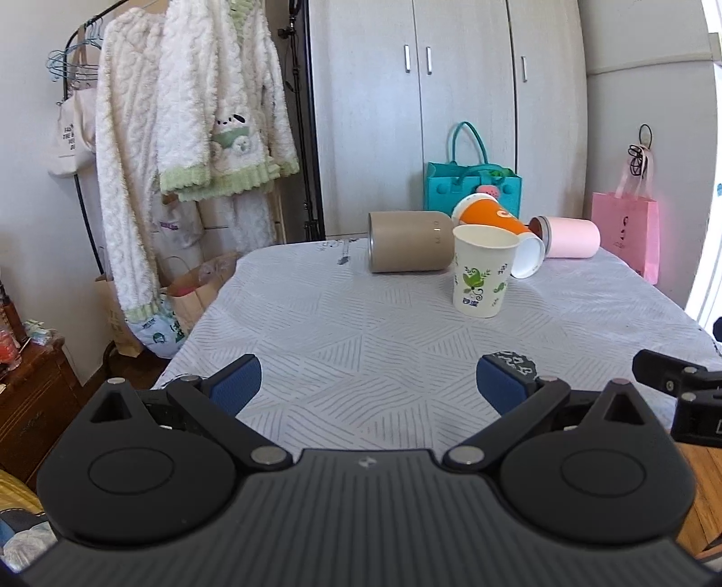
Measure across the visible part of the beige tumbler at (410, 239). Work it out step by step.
Real span ≈ 7.3 cm
Opposite edges: (410, 211), (412, 270)
Span in pixels = √((412 - 410)² + (270 - 211)²) = 59 px
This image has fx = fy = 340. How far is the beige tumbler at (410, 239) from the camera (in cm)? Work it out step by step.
Distance from the camera = focal length · real span / span in pixels = 340 · 7.3 / 59 = 42.1 cm
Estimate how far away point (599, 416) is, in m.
0.063
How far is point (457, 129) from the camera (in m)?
0.979
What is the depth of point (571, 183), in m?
1.131
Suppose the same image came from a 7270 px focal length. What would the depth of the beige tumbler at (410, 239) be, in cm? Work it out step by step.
Distance from the camera = focal length · real span / span in pixels = 7270 · 7.3 / 59 = 899.5 cm
